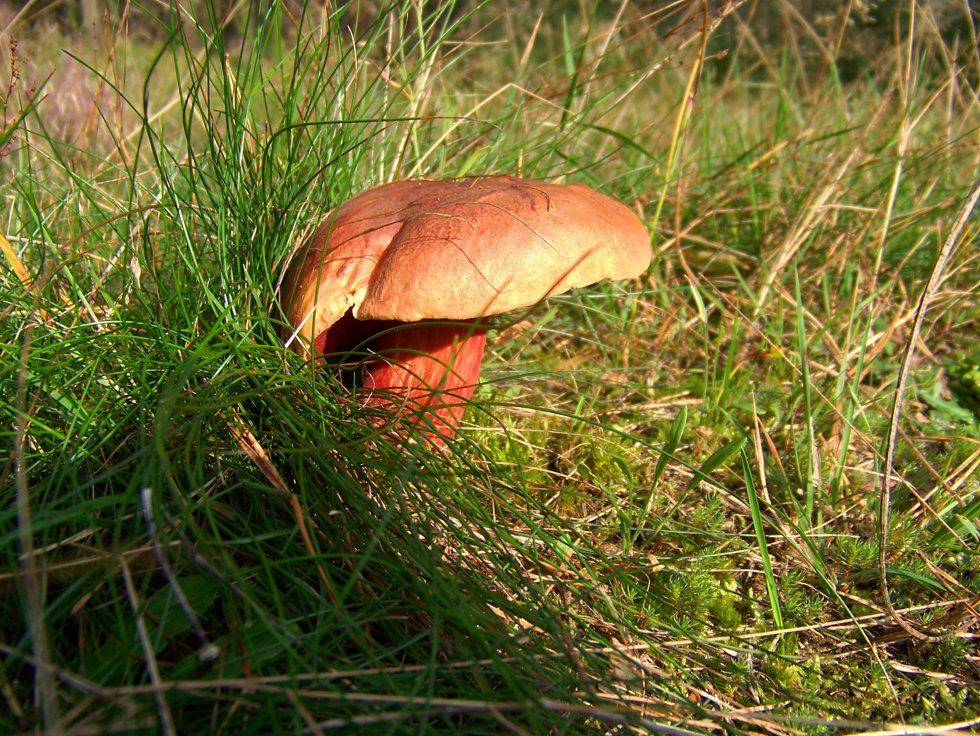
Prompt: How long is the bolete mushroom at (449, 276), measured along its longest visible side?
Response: 10.0 cm.

